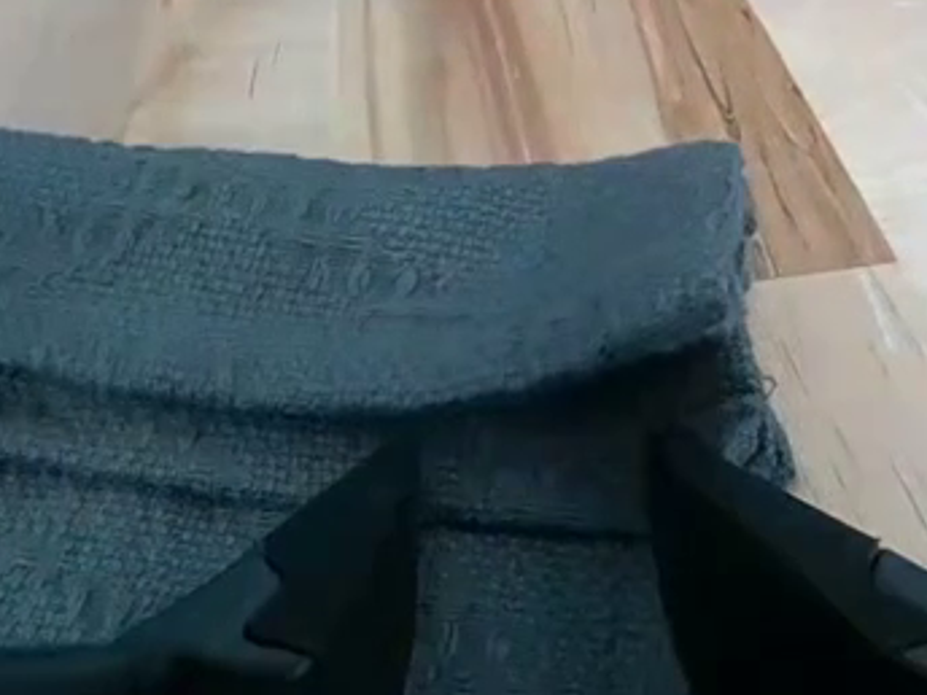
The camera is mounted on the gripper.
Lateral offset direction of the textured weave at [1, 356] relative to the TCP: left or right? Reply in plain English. left
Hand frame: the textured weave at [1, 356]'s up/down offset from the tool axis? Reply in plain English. Move 0.6 cm up.
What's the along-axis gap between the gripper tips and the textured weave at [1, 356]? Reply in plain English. Approx. 2.7 cm.
